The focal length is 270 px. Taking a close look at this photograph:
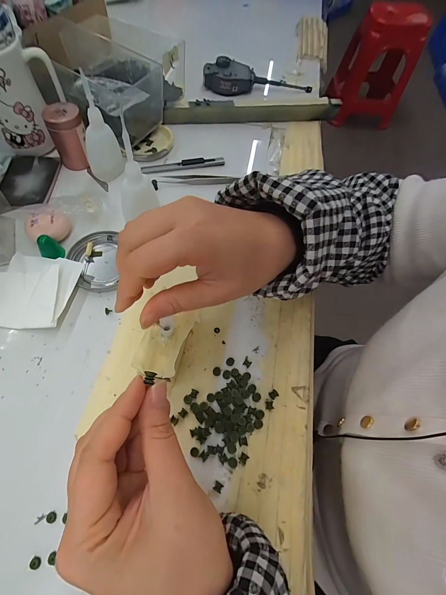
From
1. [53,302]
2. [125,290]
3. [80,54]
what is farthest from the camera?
[80,54]

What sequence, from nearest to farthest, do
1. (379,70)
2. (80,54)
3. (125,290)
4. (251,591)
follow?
(251,591), (125,290), (80,54), (379,70)

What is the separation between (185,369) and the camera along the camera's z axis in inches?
10.00

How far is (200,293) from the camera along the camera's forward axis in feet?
0.601

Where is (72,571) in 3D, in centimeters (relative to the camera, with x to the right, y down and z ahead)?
(-6.5, 11.7, 10.2)

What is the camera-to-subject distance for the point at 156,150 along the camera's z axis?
0.410 meters

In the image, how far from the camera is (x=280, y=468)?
0.223 metres

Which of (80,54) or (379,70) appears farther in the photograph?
(379,70)

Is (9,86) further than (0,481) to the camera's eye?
Yes

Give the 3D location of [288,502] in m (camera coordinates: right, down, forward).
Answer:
(0.049, 0.163, 0.212)

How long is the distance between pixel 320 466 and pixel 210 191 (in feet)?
1.212

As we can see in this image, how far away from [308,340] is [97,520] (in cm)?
23.1

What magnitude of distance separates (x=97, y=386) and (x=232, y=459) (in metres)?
0.136

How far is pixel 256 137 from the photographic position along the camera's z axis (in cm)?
46.9

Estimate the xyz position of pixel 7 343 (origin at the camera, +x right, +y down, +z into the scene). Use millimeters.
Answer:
(-215, 47, 243)

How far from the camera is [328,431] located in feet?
0.978

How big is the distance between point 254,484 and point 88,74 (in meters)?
0.602

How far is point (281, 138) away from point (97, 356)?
417mm

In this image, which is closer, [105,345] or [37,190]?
[105,345]

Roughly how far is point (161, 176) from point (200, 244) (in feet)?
0.875

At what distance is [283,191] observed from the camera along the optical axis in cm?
18.8

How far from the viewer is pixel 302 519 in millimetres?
207

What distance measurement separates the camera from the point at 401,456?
19.1 cm
